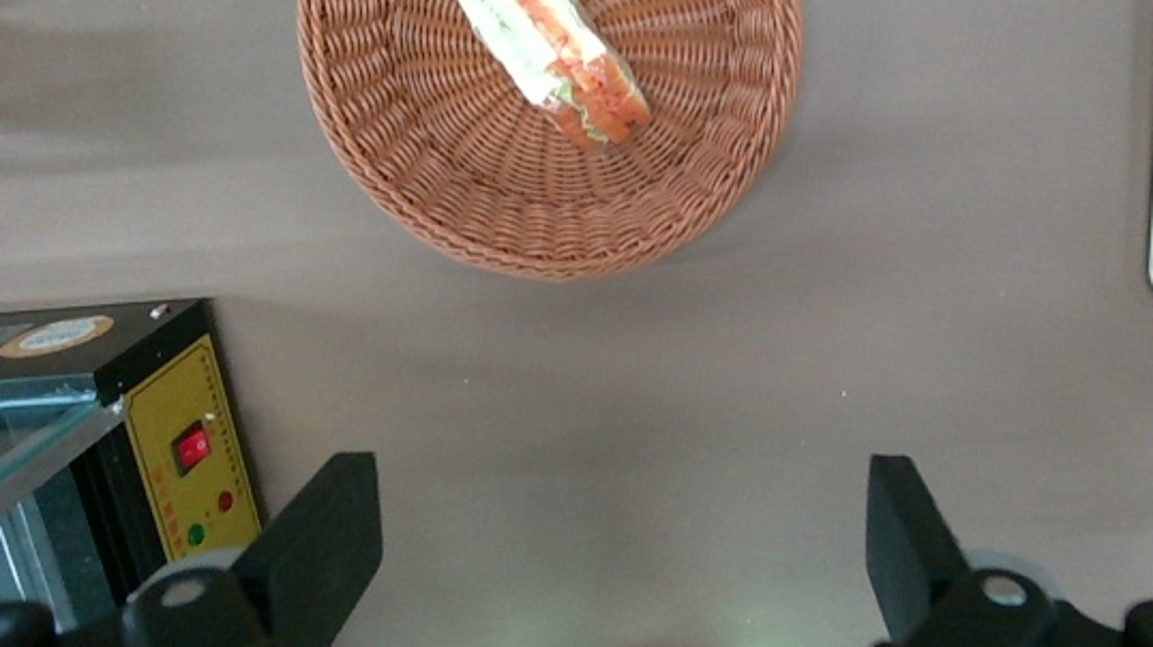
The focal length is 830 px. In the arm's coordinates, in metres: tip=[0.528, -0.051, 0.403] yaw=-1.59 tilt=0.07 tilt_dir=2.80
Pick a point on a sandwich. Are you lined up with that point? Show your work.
Sandwich: pixel (547, 35)
Where the gripper would land: (683, 142)
Error right in the picture ≈ -0.065 m
Error up in the picture ≈ 0.073 m
Picture right, in the arm's axes = (cos(yaw), sin(yaw)) = (cos(-1.59), sin(-1.59)) = (-0.019, -1.000)
Picture up, in the arm's axes = (-sin(yaw), cos(yaw)) = (1.000, -0.019)
Move = error right × picture right + error up × picture up = -0.065 × (-0.019, -1.000) + 0.073 × (1.000, -0.019) = (0.074, 0.064) m
Goal = tip + move = (0.528, -0.051) + (0.074, 0.064) = (0.602, 0.013) m
Distance to move = √(0.074² + 0.064²) = 0.098 m
Lined up (within 0.02 m)? 0.098 ≥ 0.02, so no
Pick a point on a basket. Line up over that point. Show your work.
Basket: pixel (365, 127)
Where the gripper would land: (683, 142)
Error right in the picture ≈ -0.194 m
Error up in the picture ≈ 0.016 m
Picture right, in the arm's axes = (cos(yaw), sin(yaw)) = (cos(-1.59), sin(-1.59)) = (-0.019, -1.000)
Picture up, in the arm's axes = (-sin(yaw), cos(yaw)) = (1.000, -0.019)
Move = error right × picture right + error up × picture up = -0.194 × (-0.019, -1.000) + 0.016 × (1.000, -0.019) = (0.020, 0.194) m
Goal = tip + move = (0.528, -0.051) + (0.020, 0.194) = (0.548, 0.143) m
Distance to move = √(0.020² + 0.194²) = 0.195 m
Lined up to begin with (within 0.02 m)? 0.195 ≥ 0.02, so no
